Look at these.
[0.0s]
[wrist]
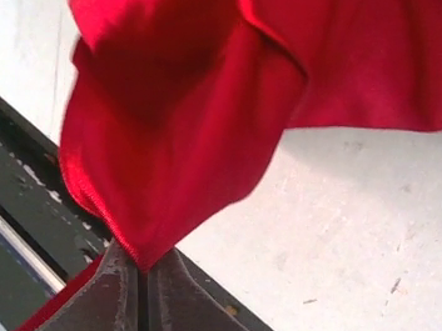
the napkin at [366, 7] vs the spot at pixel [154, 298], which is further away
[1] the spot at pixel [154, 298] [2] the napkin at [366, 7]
2
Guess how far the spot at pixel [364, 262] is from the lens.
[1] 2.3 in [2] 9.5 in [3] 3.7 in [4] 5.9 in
2
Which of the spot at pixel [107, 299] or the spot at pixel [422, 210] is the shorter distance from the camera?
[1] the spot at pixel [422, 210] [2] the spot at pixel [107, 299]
2
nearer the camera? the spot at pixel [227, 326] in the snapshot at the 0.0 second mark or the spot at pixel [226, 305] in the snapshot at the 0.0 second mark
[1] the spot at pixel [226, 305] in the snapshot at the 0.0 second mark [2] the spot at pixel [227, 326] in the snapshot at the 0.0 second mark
2
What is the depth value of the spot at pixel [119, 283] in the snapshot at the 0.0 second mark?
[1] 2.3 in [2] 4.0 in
2
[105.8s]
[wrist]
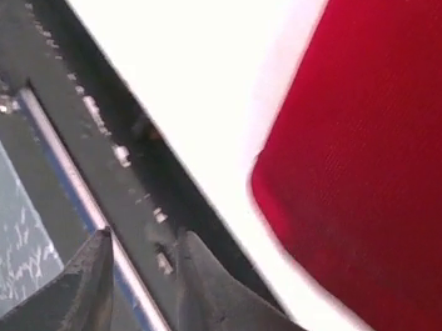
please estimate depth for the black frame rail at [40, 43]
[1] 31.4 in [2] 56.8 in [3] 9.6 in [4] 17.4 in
3
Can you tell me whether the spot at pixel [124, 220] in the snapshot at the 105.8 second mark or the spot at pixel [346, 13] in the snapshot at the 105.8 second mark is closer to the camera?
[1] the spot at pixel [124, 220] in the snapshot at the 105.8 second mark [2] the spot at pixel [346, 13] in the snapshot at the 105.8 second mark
2
